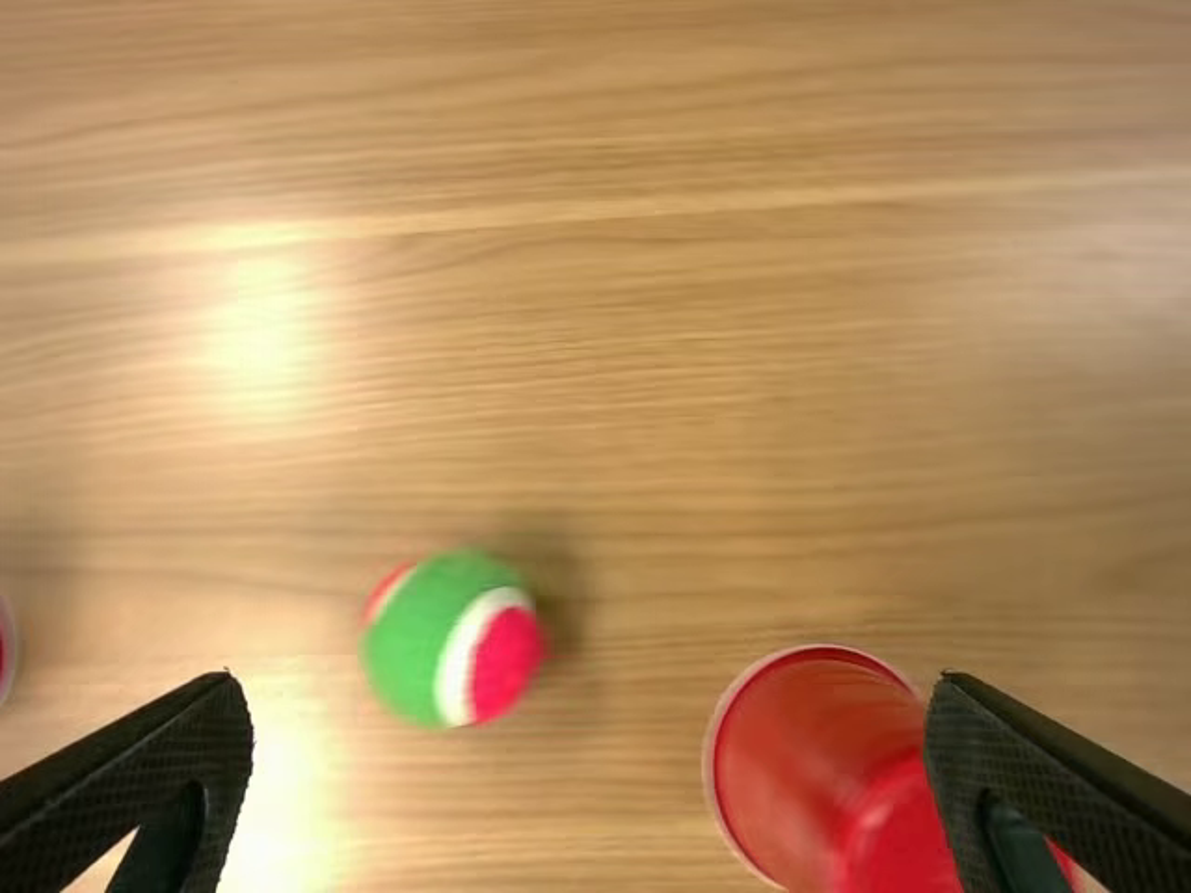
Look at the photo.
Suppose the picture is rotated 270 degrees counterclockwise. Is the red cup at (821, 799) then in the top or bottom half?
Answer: bottom
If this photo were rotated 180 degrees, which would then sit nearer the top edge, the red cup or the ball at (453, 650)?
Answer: the red cup
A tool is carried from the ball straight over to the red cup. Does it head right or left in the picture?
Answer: right
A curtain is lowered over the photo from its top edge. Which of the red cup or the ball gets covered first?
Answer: the ball
